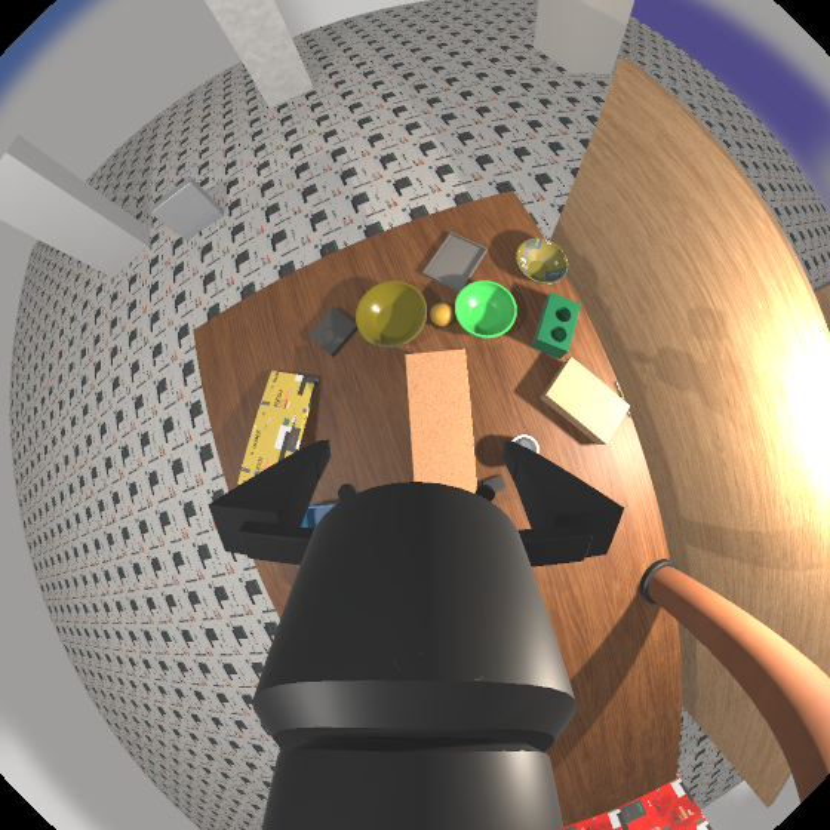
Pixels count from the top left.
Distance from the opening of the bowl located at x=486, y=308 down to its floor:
3.4 cm
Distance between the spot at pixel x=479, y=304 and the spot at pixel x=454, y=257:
10.9 cm
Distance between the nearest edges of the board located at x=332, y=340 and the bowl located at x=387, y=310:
1.6 cm
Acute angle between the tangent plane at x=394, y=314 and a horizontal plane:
0°
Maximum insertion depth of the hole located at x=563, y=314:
4.4 cm
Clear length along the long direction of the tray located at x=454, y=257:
10.2 cm
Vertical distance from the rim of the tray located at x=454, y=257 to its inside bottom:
0.8 cm
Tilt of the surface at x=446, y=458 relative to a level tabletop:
0°
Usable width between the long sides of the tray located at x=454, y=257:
7.4 cm
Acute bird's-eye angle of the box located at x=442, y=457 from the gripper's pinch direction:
85°
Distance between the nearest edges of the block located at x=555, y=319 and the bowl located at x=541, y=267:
2.2 cm
